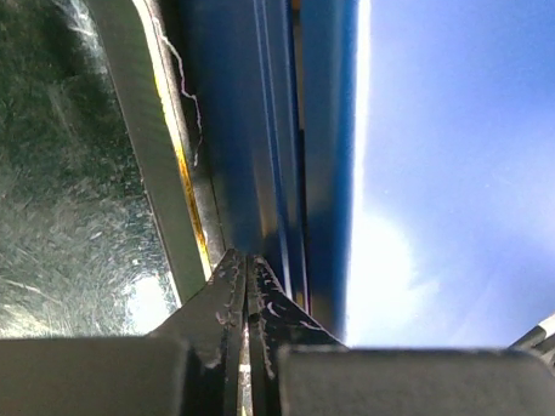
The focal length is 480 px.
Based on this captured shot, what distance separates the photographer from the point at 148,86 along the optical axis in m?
0.13

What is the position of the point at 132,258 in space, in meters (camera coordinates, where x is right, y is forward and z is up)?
(-0.051, 0.165, -0.018)

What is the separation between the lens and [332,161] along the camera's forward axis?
0.322 feet

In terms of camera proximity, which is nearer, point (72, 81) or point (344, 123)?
point (344, 123)

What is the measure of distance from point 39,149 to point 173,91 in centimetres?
4.2

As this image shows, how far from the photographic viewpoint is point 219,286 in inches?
4.28

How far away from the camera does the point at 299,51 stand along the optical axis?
0.303ft

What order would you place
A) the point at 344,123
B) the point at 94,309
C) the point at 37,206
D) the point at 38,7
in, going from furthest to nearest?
the point at 94,309 > the point at 37,206 > the point at 38,7 > the point at 344,123

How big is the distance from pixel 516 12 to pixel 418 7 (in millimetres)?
29

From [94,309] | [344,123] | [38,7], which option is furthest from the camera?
[94,309]

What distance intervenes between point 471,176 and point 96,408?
0.11 metres

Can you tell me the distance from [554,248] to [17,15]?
0.20m

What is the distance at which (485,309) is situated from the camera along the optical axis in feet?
0.58

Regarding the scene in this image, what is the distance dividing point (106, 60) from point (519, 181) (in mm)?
123

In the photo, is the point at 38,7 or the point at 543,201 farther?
the point at 543,201

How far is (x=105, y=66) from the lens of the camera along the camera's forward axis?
0.13 m

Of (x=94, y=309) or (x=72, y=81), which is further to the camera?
(x=94, y=309)

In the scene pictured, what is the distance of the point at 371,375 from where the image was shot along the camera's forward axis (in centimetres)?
3.3

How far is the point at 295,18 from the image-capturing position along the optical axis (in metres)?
0.09

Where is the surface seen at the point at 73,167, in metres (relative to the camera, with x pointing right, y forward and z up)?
(-0.062, 0.140, 0.012)

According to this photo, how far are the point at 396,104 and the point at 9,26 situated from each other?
0.10 metres

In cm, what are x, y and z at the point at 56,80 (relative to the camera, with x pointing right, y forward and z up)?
(-6.1, 12.6, 3.5)

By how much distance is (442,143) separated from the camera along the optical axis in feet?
0.36
